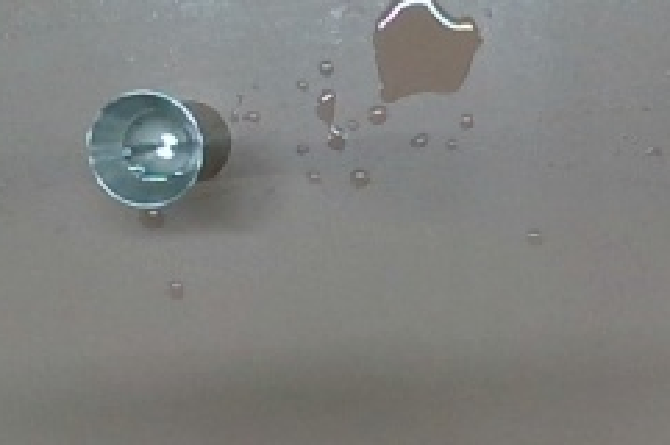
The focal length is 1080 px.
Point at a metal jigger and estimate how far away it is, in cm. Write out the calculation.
Pixel: (154, 143)
Edge pixels: (109, 192), (197, 104)
Apparent size = √((197 - 109)² + (192 - 104)²) = 124 px
Physical size ≈ 5.3 cm
Depth = focal length · physical size / apparent size = 1080 · 5.3 / 124 = 46.2 cm
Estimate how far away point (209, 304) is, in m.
0.57
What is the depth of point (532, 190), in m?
0.57
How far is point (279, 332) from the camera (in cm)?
57.8
